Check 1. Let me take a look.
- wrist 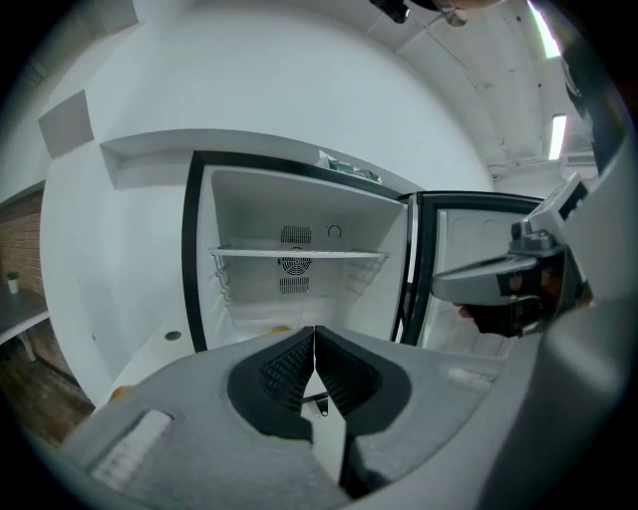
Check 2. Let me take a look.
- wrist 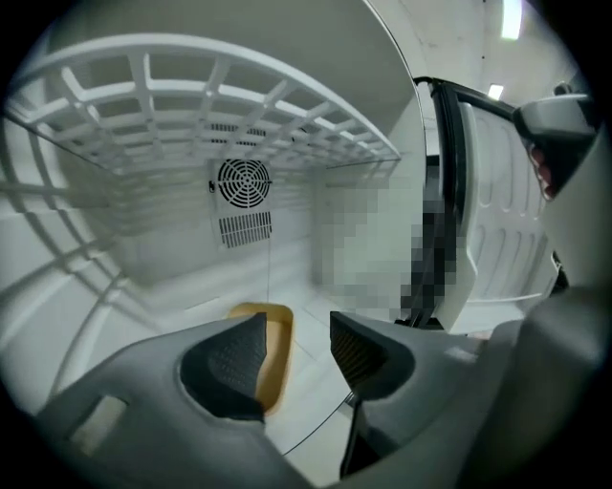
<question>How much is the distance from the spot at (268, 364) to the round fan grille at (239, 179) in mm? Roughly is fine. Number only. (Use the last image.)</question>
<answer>259</answer>
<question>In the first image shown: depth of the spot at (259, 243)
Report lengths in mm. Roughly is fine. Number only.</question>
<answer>390</answer>
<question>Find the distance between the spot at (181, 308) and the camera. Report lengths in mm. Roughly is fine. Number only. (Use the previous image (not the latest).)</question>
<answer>156</answer>
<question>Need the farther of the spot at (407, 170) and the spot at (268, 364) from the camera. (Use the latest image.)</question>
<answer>spot at (407, 170)</answer>
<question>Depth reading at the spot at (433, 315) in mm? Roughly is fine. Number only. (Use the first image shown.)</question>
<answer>249</answer>
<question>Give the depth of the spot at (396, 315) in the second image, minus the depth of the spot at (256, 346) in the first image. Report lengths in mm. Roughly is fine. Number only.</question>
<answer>177</answer>
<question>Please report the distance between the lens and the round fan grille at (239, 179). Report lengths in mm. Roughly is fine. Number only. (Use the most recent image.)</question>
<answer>192</answer>
